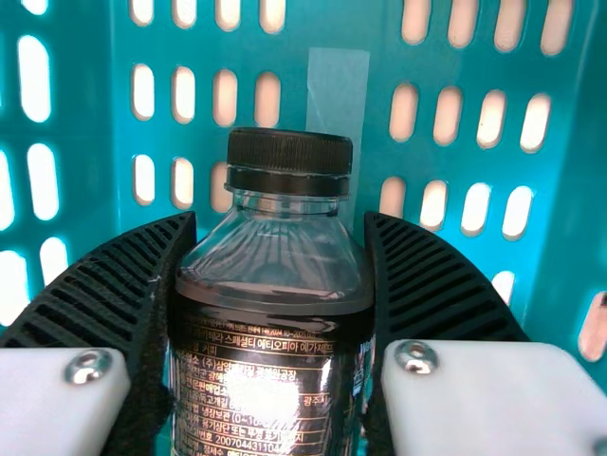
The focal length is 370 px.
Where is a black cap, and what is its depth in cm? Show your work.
Pixel: (283, 161)
Opposite edges: (228, 157), (350, 168)
Size in the image = √((350 − 228)² + (168 − 157)²) = 122 px
Actual size ≈ 3.7 cm
Distance = focal length × actual size / size in the image = 370 × 3.7 / 122 = 11.2 cm
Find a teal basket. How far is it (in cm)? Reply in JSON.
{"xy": [470, 109], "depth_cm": 15.3}
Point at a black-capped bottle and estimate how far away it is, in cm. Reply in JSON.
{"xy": [270, 313], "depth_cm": 8.9}
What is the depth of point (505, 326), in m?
0.081
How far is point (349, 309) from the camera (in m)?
0.094
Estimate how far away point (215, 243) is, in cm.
10.7
